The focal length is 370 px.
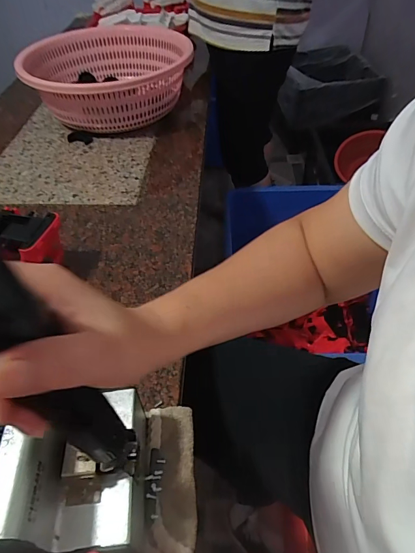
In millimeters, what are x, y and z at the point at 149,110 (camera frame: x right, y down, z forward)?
(-127, -365, 823)

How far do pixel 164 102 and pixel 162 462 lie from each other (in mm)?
741

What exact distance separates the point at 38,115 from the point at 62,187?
0.338 m

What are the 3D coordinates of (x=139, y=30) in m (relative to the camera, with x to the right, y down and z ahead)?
(-0.174, -0.634, 0.965)

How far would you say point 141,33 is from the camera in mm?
964

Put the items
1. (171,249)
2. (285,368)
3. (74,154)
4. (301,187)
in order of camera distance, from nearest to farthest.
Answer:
1. (285,368)
2. (171,249)
3. (74,154)
4. (301,187)

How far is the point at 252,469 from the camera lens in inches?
18.88

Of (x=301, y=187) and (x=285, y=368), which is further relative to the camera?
(x=301, y=187)

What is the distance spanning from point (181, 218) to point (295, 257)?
14.06 inches

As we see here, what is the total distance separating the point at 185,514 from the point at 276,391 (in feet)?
0.609

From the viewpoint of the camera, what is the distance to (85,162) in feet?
2.582

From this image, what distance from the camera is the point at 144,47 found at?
0.992m

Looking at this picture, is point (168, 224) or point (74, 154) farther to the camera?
point (74, 154)

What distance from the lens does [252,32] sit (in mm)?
961

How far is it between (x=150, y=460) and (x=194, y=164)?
1.912 feet

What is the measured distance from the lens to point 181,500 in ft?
1.123

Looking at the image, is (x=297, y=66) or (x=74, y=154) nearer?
(x=74, y=154)

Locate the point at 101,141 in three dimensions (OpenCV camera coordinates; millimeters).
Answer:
(-238, -304, 839)

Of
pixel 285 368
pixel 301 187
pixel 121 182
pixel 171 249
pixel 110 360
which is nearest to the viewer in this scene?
pixel 110 360

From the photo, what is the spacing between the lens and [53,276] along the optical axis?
190mm

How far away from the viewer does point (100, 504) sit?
28.3cm

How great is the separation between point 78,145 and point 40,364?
79.3 centimetres

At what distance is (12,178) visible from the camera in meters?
0.750
